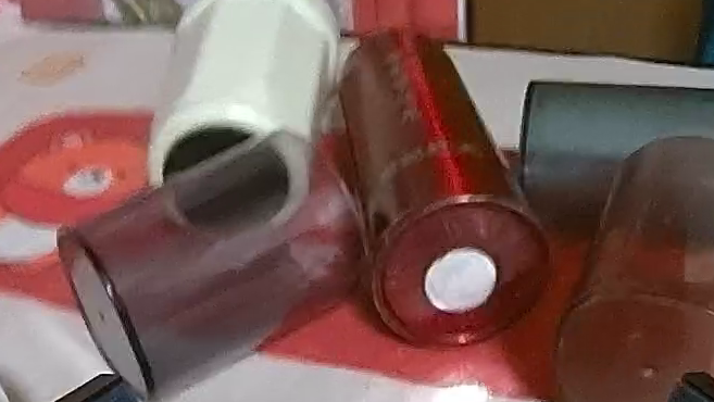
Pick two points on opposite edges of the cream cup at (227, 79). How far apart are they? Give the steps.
Actual span: about 7.5 cm
Opposite edges: (169, 65), (327, 104)
Span in pixels = sqrt((327 - 169)^2 + (104 - 65)^2) = 163 px
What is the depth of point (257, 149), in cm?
28.7
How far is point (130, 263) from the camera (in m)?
0.238
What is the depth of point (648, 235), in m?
0.240
